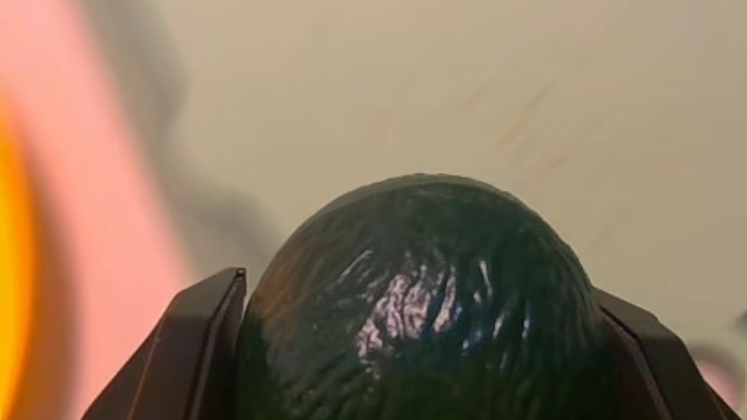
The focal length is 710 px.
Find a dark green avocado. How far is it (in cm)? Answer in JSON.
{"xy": [422, 413], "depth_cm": 8.6}
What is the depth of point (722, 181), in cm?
16.2
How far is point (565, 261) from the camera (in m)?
0.099
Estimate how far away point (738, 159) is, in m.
0.161
